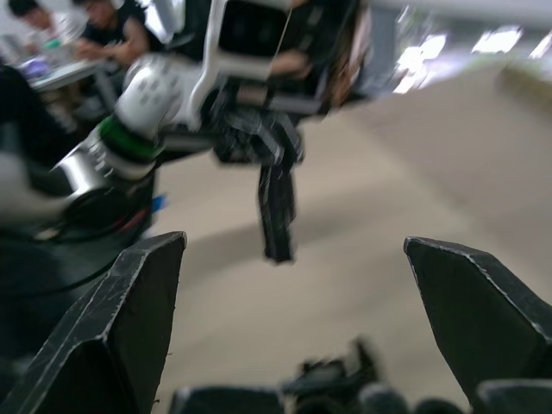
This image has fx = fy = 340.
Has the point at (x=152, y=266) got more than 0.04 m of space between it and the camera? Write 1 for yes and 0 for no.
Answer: 1
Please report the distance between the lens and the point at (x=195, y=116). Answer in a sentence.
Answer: The distance between the camera and the point at (x=195, y=116) comes out to 0.258 m.
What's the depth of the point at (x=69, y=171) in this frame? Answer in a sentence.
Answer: From the lens, the point at (x=69, y=171) is about 0.310 m away.
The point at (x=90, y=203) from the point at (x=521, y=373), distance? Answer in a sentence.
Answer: A string stretched from the point at (x=90, y=203) to the point at (x=521, y=373) would measure 0.335 m.
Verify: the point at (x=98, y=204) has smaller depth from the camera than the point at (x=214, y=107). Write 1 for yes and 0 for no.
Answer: 0
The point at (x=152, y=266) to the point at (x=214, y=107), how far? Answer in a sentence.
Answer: distance from the point at (x=152, y=266) to the point at (x=214, y=107) is roughly 0.188 m
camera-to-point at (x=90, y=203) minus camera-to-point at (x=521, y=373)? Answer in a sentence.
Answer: Seen from the camera, the point at (x=90, y=203) lies further off than the point at (x=521, y=373) by about 0.252 m.
